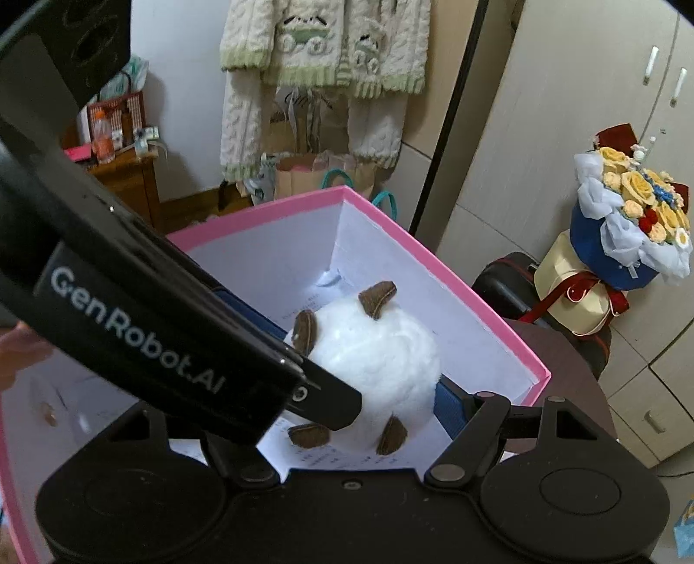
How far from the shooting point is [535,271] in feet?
2.083

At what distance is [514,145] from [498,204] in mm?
166

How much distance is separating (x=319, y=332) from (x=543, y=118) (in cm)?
74.7

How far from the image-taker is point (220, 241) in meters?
0.205

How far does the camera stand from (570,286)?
0.484 metres

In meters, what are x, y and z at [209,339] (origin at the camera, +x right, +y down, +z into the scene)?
(-0.024, 0.006, 0.051)

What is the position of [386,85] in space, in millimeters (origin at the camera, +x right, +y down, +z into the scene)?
(99, -605, 732)

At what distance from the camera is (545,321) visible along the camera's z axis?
1.811 ft

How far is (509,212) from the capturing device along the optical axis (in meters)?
0.727

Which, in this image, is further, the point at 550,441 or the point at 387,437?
the point at 387,437

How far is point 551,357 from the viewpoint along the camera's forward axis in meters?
0.328

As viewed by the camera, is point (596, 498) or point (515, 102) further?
point (515, 102)

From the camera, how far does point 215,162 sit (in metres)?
1.302

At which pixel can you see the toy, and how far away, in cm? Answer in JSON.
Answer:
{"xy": [377, 351], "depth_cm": 12.2}

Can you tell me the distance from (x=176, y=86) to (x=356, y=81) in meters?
0.780

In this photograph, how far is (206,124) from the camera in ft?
3.707

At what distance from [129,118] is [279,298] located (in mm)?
1009

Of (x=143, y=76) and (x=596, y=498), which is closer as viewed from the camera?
(x=596, y=498)

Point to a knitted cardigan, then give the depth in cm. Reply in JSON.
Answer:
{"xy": [320, 56], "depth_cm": 60.2}
